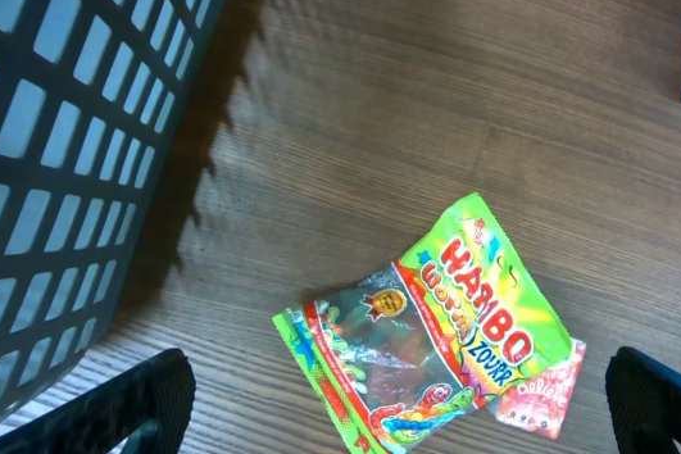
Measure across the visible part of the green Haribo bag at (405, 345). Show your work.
Actual size ~ 16.8 cm
Endpoints: (322, 397), (525, 271)
Apparent size = sqrt((525 - 322)**2 + (397 - 271)**2) = 239 px
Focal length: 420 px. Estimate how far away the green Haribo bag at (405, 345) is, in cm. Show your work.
Depth = focal length * actual size / apparent size = 420 * 16.8 / 239 = 29.5 cm
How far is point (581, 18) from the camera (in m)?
0.352
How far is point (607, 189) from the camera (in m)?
0.347
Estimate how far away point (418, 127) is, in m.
0.330
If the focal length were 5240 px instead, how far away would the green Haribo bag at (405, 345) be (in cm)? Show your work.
Depth = focal length * actual size / apparent size = 5240 * 16.8 / 239 = 368.3 cm
